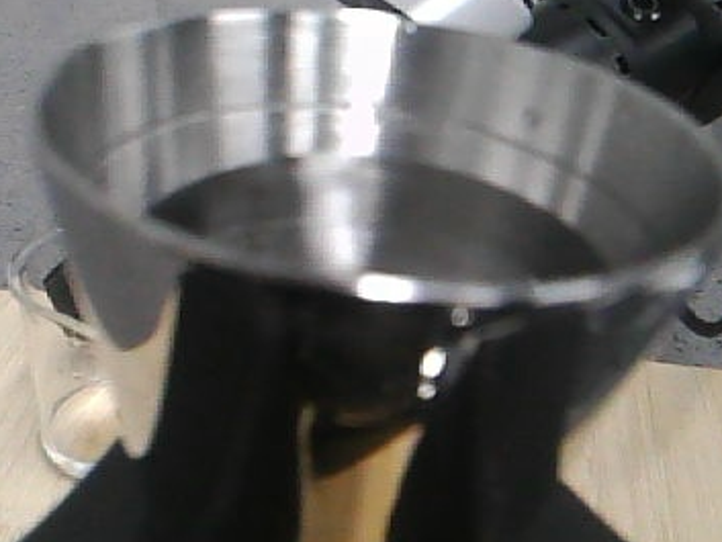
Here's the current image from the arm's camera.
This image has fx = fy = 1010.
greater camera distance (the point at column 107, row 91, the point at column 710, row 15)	point at column 710, row 15
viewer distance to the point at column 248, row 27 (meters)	0.082
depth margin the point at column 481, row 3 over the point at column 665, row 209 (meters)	0.169
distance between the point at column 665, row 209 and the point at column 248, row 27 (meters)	0.036
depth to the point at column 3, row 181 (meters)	0.450
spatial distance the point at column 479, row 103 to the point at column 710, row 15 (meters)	0.257
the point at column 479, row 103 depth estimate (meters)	0.087
